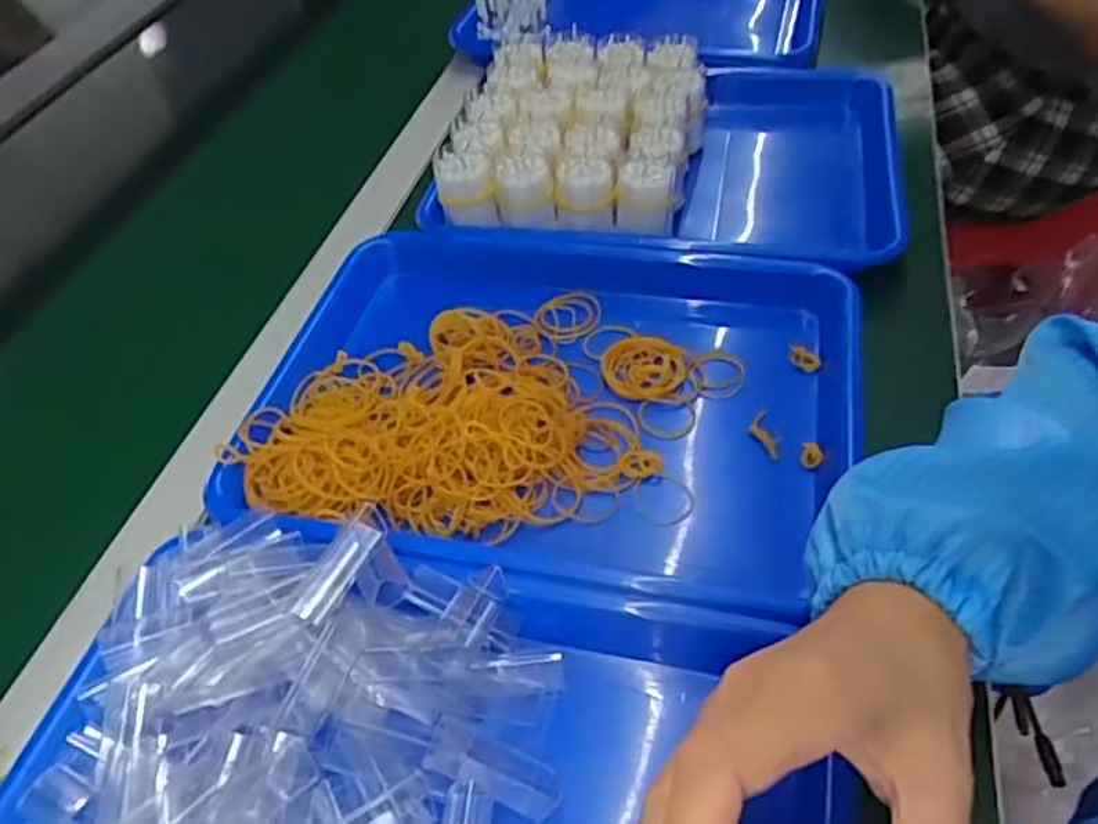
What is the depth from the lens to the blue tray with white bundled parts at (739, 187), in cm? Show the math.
Opposite edges: (588, 230), (881, 264)
Physical size across the line of sight: about 22.9 cm
Apparent size = sqrt((881 - 588)^2 + (264 - 230)^2) = 295 px
Focal length: about 840 px
Depth = focal length * physical size / apparent size = 840 * 22.9 / 295 = 65.2 cm
